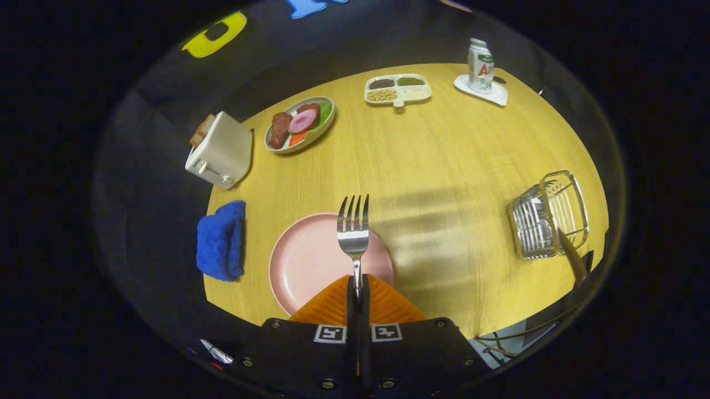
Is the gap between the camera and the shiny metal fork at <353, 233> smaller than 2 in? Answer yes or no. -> no
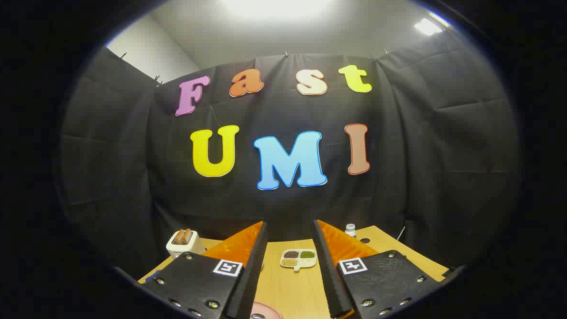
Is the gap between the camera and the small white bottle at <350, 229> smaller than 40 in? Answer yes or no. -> yes
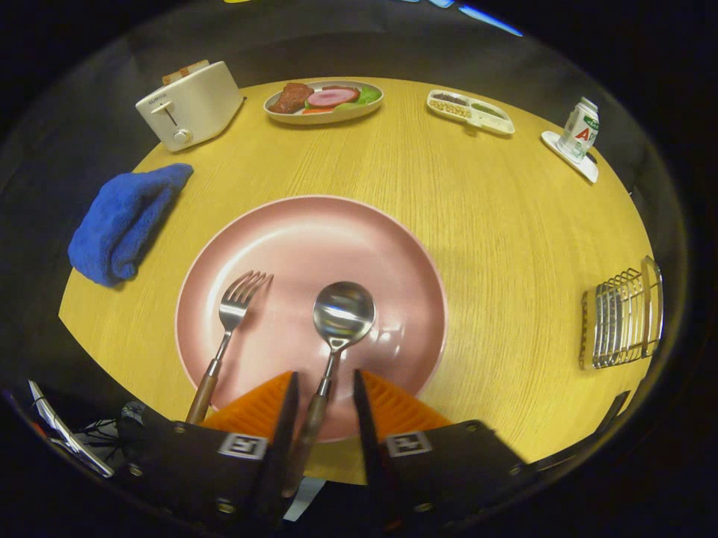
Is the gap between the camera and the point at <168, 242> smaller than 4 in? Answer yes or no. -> no
